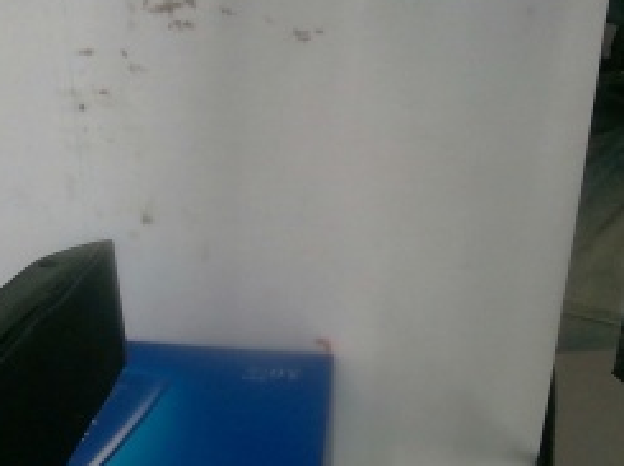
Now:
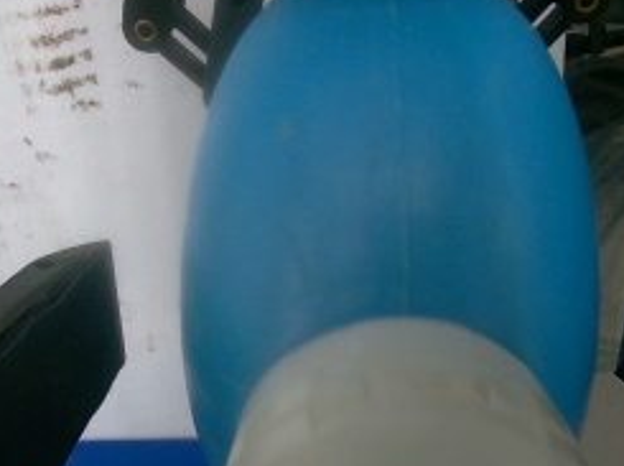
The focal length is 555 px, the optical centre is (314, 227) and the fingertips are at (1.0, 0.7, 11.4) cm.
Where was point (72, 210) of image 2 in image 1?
[153, 119]
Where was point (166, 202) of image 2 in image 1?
[239, 120]
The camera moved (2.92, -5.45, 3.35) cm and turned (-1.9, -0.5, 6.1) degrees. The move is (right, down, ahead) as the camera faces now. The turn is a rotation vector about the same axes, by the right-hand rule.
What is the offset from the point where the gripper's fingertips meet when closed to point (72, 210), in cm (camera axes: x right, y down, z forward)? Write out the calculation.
Match in image 1: (153, 119)
Lens distortion: small
Without the rotation = (153, 119) rotated by (1.9, 0.5, -6.1) degrees = (146, 118)
Shift in y = 118 − 210 = -92 px
Pixels from centre = 118 − 227 = -109 px
Depth = (focal length × move down − pixels from centre × move ahead) / shift = (555 × (-5.45) − (-109) × 3.35) / (-92) = (-3024.75 − (-365.15)) / (-92) = -2659.6 / (-92) = 28.9 cm
Right of the camera = (x − centre x) × depth / focal length = (72 − 314) × 28.9 / 555 = -12.6 cm
Down from the camera = (y − centre y) × depth / focal length = (210 − 227) × 28.9 / 555 = -0.9 cm
Offset = (right, down, depth) − fingertips = (-12.6, -0.9, 28.9) − (1.0, 0.7, 11.4) = (-13.6, -1.6, 17.5) cm
Would the fingertips close on that exact spot? no
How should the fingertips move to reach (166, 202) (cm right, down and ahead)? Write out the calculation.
Match in image 1: (239, 120)
Lens distortion: small
Without the rotation = (239, 120) rotated by (1.9, 0.5, -6.1) degrees = (231, 109)
Shift in y = 109 − 202 = -93 px
Pixels from centre = 109 − 227 = -118 px
Depth = (focal length × move down − pixels from centre × move ahead) / shift = (555 × (-5.45) − (-118) × 3.35) / (-93) = (-3024.75 − (-395.3)) / (-93) = -2629.45 / (-93) = 28.3 cm
Right of the camera = (x − centre x) × depth / focal length = (166 − 314) × 28.3 / 555 = -7.5 cm
Down from the camera = (y − centre y) × depth / focal length = (202 − 227) × 28.3 / 555 = -1.3 cm
Offset = (right, down, depth) − fingertips = (-7.5, -1.3, 28.3) − (1.0, 0.7, 11.4) = (-8.5, -2.0, 16.9) cm
Would the fingertips close on that exact spot? no
